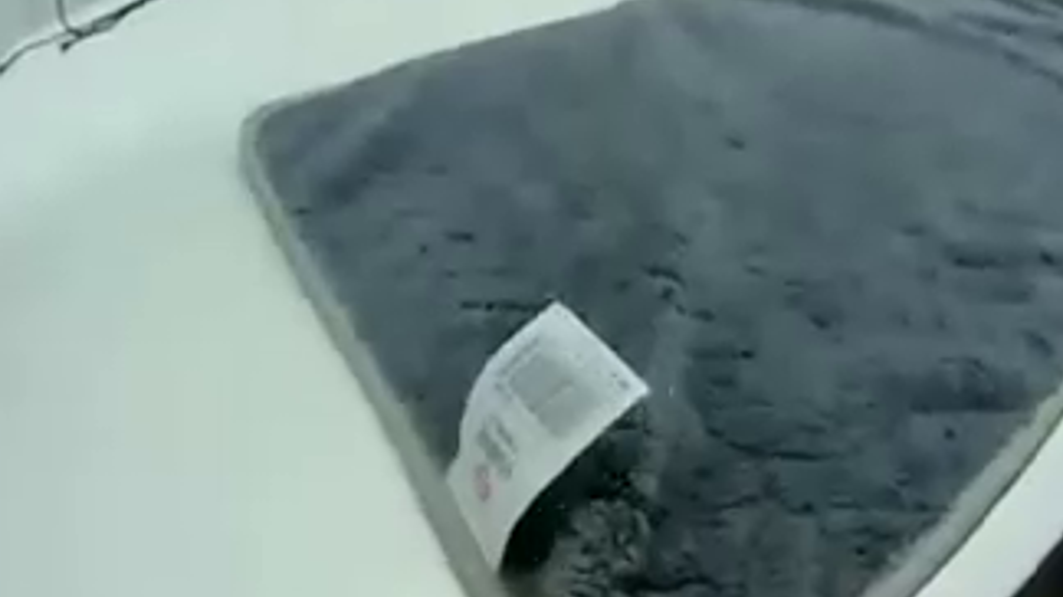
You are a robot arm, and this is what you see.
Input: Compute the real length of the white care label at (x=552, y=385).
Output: Approx. 4.7 cm
